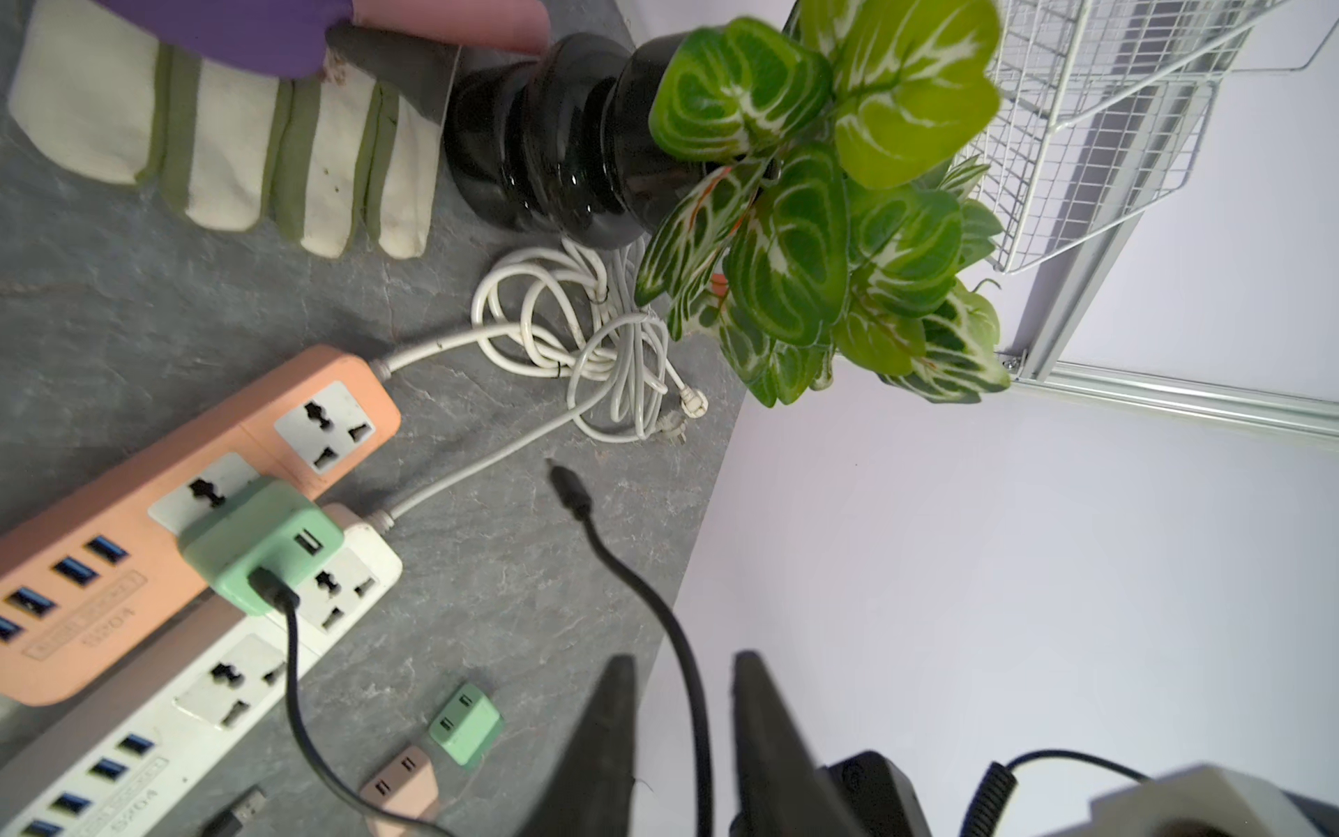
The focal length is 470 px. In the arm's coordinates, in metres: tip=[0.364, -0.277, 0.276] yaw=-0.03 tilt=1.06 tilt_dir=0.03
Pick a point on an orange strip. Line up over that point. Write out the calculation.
Orange strip: at (144, 478)
Spot straight below the gripper: (206, 429)
Gap right in the picture ≈ -0.023 m
Gap up in the picture ≈ -0.010 m
Picture right, in the arm's axes = (cos(yaw), sin(yaw)) = (cos(-0.03), sin(-0.03)) = (1.000, -0.030)
Picture up, in the arm's axes = (-sin(yaw), cos(yaw)) = (0.030, 1.000)
Move = gap right · picture right + gap up · picture up = -0.023 · (1.000, -0.030) + (-0.010) · (0.030, 1.000) = (-0.023, -0.009) m
Goal = tip + move = (0.364, -0.277) + (-0.023, -0.009) = (0.341, -0.286) m
Distance to move = √((-0.023)² + (-0.009)²) = 0.025 m
Lined up to begin with (within 0.02 m)? 0.025 ≥ 0.02, so no
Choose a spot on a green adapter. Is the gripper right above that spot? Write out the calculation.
Green adapter: at (245, 551)
Spot straight below the gripper: (206, 429)
Gap right in the picture ≈ -0.014 m (measured in the arm's xy plane; from this camera angle, the point appears right of the landing spot)
Gap up in the picture ≈ -0.029 m
Picture right, in the arm's axes = (cos(yaw), sin(yaw)) = (cos(-0.03), sin(-0.03)) = (1.000, -0.030)
Picture up, in the arm's axes = (-sin(yaw), cos(yaw)) = (0.030, 1.000)
Move = gap right · picture right + gap up · picture up = -0.014 · (1.000, -0.030) + (-0.029) · (0.030, 1.000) = (-0.015, -0.029) m
Goal = tip + move = (0.364, -0.277) + (-0.015, -0.029) = (0.349, -0.306) m
Distance to move = √((-0.015)² + (-0.029)²) = 0.033 m
Lined up (within 0.02 m)? 0.033 ≥ 0.02, so no
